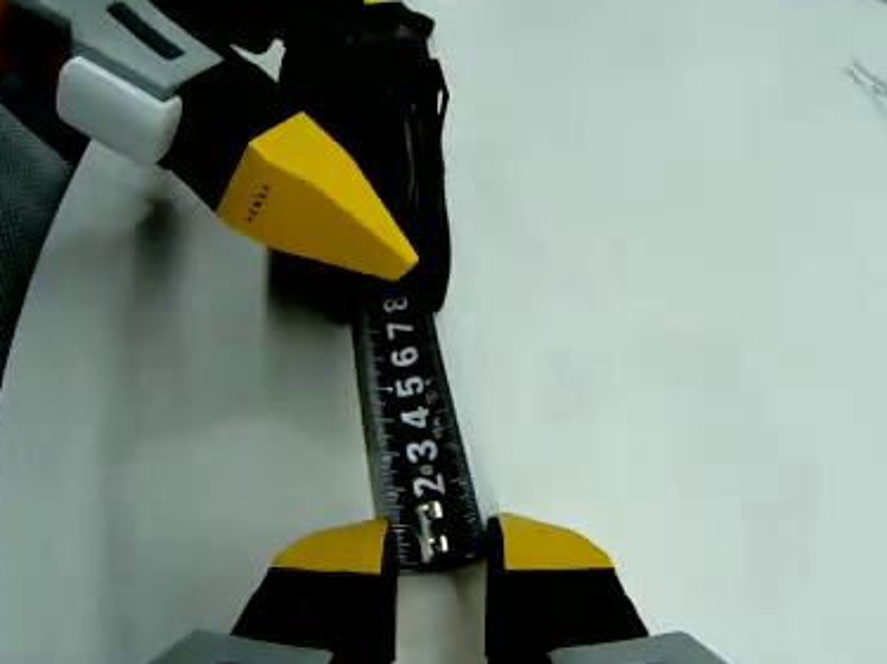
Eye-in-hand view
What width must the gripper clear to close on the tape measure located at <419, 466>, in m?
0.023 metres
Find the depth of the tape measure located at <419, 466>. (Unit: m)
0.116 metres
